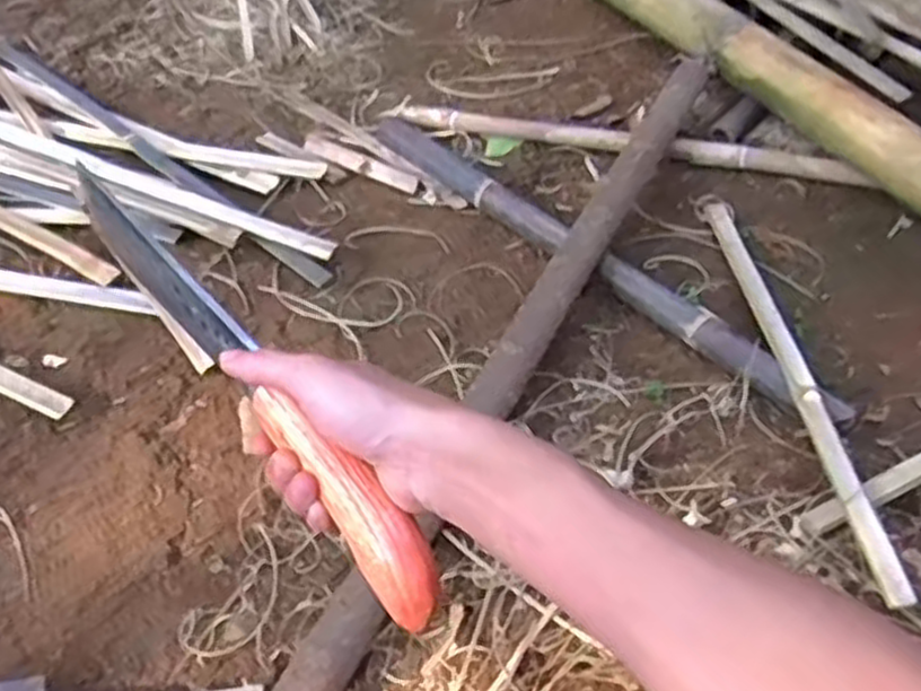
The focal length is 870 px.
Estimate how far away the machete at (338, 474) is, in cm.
50.3
